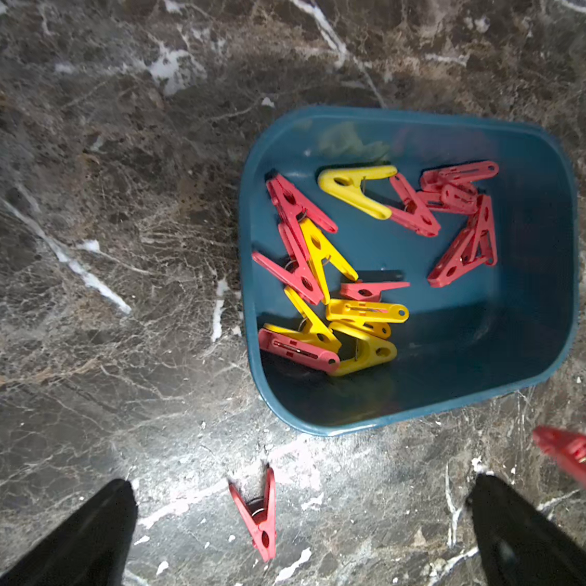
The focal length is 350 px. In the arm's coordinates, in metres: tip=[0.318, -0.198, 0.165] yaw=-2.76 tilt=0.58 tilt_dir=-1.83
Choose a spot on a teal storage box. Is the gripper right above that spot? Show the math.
Teal storage box: at (482, 337)
Spot straight below the gripper: (217, 372)
Error right in the picture ~ 0.221 m
Error up in the picture ~ 0.011 m
Picture right, in the arm's axes = (cos(yaw), sin(yaw)) = (cos(-2.76), sin(-2.76)) = (-0.928, -0.372)
Picture up, in the arm's axes = (-sin(yaw), cos(yaw)) = (0.372, -0.928)
Move = error right * picture right + error up * picture up = 0.221 * (-0.928, -0.372) + 0.011 * (0.372, -0.928) = (-0.201, -0.092) m
New position = tip + move = (0.318, -0.198) + (-0.201, -0.092) = (0.117, -0.290) m
Distance to move = sqrt((-0.201)**2 + (-0.092)**2) = 0.221 m
Lined up (within 0.02 m)? 0.221 >= 0.02, so no
